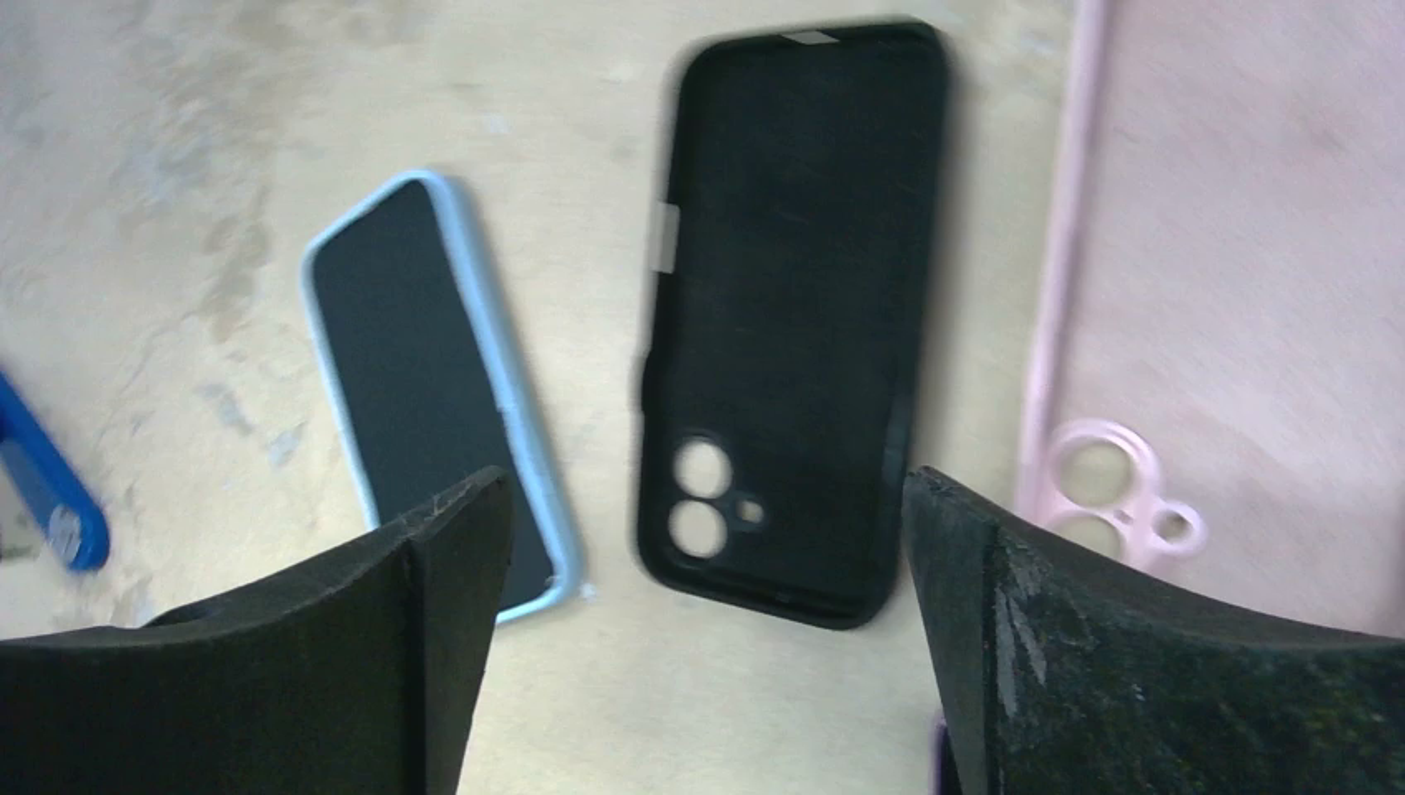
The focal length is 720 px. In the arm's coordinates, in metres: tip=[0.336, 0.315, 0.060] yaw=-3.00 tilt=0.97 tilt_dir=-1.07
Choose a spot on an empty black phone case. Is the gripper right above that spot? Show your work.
Empty black phone case: pixel (797, 317)
Spot straight below the gripper: (791, 465)
Error right in the image ~ 0.002 m
Error up in the image ~ 0.038 m
Image right, in the arm's axes = (cos(yaw), sin(yaw)) = (cos(-3.00), sin(-3.00)) = (-0.990, -0.141)
Image up, in the arm's axes = (-sin(yaw), cos(yaw)) = (0.141, -0.990)
Move = error right * image right + error up * image up = 0.002 * (-0.990, -0.141) + 0.038 * (0.141, -0.990) = (0.003, -0.038) m
New position = tip + move = (0.336, 0.315) + (0.003, -0.038) = (0.339, 0.277) m
Length of the move = sqrt(0.003**2 + (-0.038)**2) = 0.038 m
Lined up (within 0.02 m)? 0.038 >= 0.02, so no
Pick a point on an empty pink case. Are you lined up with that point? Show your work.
Empty pink case: pixel (1228, 298)
Spot straight below the gripper: (791, 465)
Error right in the image ~ 0.097 m
Error up in the image ~ 0.038 m
Image right, in the arm's axes = (cos(yaw), sin(yaw)) = (cos(-3.00), sin(-3.00)) = (-0.990, -0.141)
Image up, in the arm's axes = (-sin(yaw), cos(yaw)) = (0.141, -0.990)
Move = error right * image right + error up * image up = 0.097 * (-0.990, -0.141) + 0.038 * (0.141, -0.990) = (-0.091, -0.051) m
New position = tip + move = (0.336, 0.315) + (-0.091, -0.051) = (0.245, 0.264) m
Length of the move = sqrt((-0.091)**2 + (-0.051)**2) = 0.104 m
Lined up (within 0.02 m)? 0.104 >= 0.02, so no
